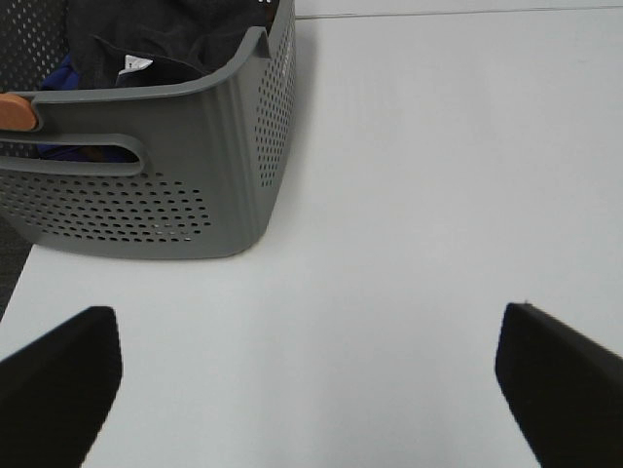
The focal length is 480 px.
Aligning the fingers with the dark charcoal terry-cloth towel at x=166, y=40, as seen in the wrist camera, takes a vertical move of 6.2 centimetres up.
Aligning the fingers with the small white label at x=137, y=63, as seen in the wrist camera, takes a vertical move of 4.3 centimetres up.
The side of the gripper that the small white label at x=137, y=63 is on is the left.
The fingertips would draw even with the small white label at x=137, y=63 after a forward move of 35.2 centimetres.
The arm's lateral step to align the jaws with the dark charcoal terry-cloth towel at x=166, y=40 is 13.6 centimetres to the left.
